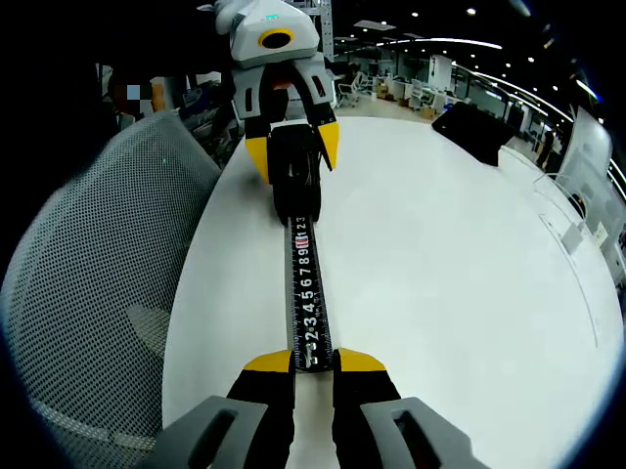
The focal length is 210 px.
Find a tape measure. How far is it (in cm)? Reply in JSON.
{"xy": [309, 319], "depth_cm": 13.1}
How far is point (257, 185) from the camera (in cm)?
25.2
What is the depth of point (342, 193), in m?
0.225
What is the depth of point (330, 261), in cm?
17.0
